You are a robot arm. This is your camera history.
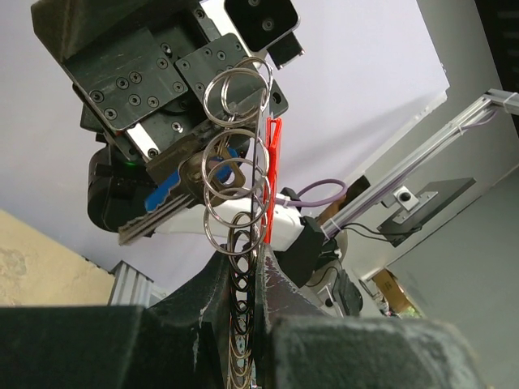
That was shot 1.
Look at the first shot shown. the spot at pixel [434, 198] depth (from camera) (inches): 28.2
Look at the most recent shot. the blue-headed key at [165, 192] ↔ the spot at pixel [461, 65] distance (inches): 110.6
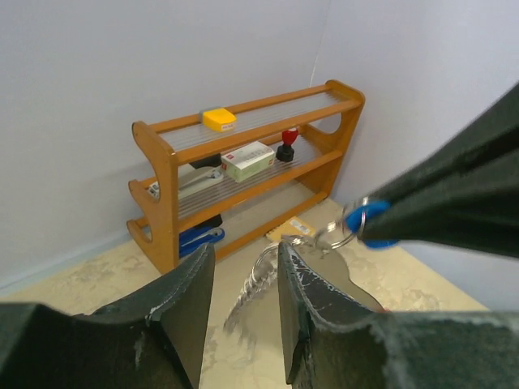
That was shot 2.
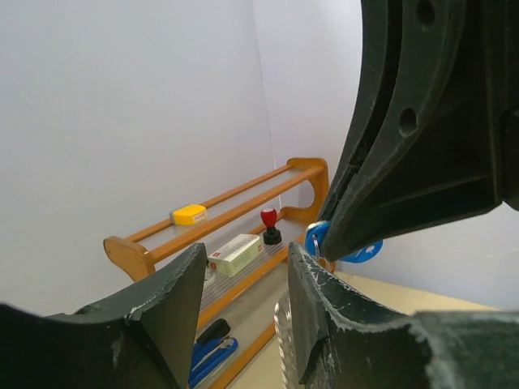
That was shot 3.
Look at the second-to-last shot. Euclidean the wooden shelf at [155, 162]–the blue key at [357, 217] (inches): 14.5
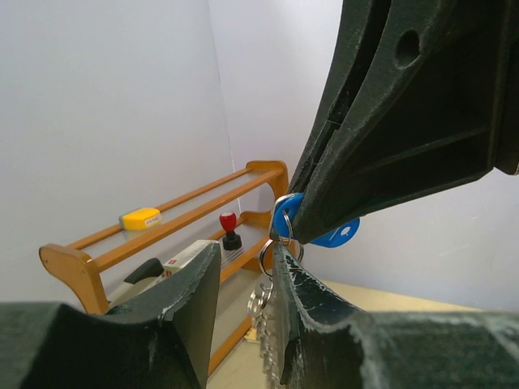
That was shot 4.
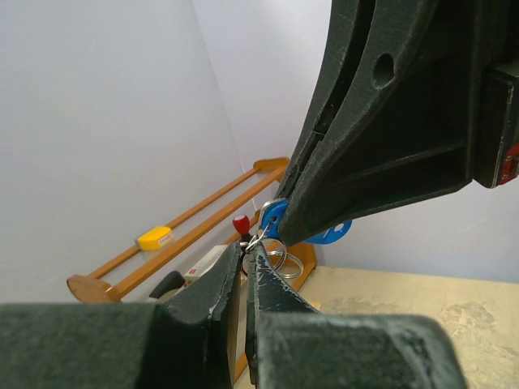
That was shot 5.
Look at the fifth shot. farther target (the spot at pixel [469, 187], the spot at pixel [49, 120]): spot at pixel [469, 187]
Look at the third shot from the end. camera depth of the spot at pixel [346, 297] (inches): 3.3
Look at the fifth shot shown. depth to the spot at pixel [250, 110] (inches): 31.9
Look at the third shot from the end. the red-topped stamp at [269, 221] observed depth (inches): 27.1
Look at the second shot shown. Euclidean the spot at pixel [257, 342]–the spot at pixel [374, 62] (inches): 25.4
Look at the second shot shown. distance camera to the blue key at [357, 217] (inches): 5.5
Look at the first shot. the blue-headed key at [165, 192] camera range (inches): 6.6
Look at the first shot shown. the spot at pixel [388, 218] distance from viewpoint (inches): 33.7
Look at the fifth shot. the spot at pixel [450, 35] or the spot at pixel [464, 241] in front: spot at pixel [450, 35]
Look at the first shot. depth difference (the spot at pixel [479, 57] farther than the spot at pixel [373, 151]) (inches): 57.4
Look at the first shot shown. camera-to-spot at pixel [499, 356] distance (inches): 83.4
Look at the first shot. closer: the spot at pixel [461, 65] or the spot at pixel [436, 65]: spot at pixel [436, 65]
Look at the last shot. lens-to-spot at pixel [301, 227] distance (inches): 5.2
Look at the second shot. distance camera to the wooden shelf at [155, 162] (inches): 17.6
